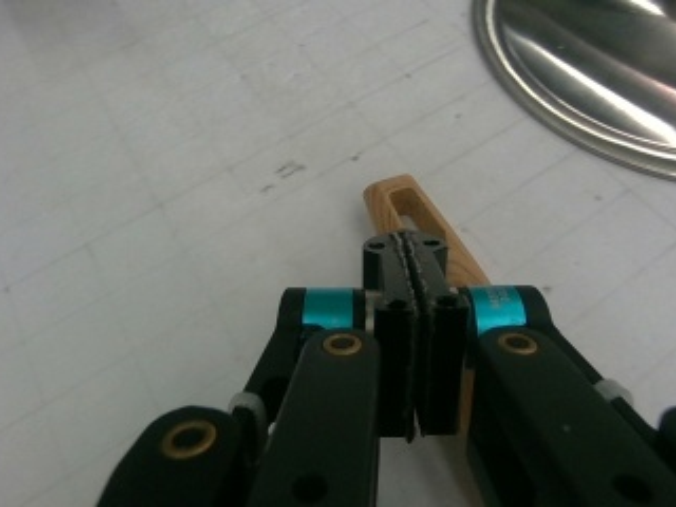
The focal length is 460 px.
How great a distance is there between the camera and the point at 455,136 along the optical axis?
0.147 metres

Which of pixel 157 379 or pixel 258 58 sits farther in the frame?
pixel 258 58

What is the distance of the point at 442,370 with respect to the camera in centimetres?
7.5

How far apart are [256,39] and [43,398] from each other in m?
0.141

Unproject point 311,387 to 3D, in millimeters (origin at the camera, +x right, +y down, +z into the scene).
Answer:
(-3, 17, 60)

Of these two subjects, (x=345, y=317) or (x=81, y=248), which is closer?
(x=345, y=317)

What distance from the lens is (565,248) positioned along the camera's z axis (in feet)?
0.412

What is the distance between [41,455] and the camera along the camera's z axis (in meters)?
0.112

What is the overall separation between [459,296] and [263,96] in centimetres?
11.7

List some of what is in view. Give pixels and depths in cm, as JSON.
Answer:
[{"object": "white gridded mat", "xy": [117, 159], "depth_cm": 15.4}]

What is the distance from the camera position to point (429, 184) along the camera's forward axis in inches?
5.49

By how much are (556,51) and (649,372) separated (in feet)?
0.356

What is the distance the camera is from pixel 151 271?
13.3 centimetres

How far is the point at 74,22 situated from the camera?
19.2cm

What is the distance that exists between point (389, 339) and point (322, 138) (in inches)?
3.67

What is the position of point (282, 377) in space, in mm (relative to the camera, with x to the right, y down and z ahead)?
(-9, 20, 73)

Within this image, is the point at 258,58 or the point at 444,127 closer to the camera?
the point at 444,127

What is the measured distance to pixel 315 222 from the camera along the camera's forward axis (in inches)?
5.36
